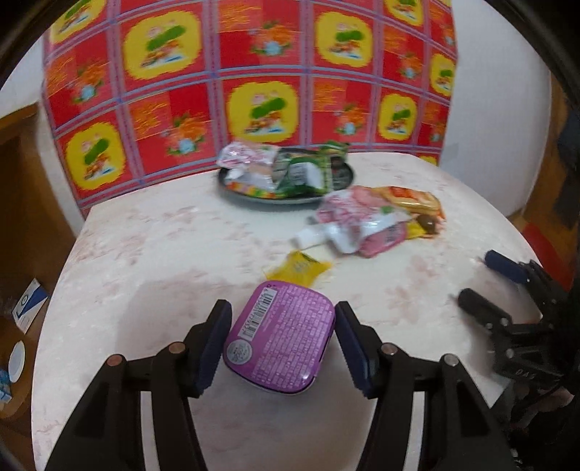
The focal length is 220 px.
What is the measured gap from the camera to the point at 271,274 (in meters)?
0.168

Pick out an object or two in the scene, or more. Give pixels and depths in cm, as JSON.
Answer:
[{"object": "purple tin", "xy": [281, 335], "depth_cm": 10.2}, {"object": "dark plate", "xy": [232, 190], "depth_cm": 22.8}]

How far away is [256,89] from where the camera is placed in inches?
11.03

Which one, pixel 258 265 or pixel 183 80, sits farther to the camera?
pixel 183 80

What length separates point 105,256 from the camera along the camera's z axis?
0.184 metres

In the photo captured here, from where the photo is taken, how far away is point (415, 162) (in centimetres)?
34.7

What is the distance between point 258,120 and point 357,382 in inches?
14.24

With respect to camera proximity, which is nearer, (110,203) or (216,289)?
(216,289)

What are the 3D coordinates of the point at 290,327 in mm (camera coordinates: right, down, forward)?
(5, 40, 105)

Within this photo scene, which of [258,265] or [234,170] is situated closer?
[258,265]

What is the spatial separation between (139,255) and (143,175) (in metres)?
0.199

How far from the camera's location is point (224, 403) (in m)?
0.097

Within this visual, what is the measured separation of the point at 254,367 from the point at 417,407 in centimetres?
10.0

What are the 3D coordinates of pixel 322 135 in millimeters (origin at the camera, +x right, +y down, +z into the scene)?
(75, -203, 366)

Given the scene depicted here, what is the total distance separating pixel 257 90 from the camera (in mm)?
282

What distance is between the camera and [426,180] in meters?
0.295

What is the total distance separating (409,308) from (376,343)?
80 millimetres

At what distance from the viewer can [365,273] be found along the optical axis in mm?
165
